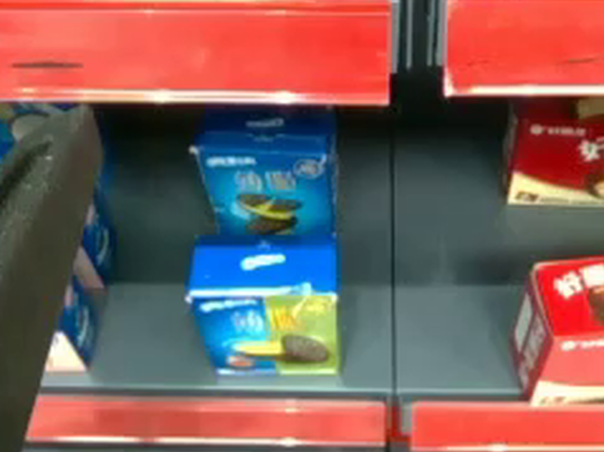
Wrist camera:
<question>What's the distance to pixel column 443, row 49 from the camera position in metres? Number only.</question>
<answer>0.288</answer>
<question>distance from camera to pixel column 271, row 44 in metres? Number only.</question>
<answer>0.292</answer>
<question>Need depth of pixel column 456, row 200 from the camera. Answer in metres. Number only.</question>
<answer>0.667</answer>
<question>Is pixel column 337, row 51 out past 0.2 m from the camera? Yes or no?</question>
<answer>yes</answer>
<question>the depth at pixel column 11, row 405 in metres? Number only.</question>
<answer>0.098</answer>
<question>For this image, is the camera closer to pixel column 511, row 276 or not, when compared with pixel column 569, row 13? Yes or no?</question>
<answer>no</answer>
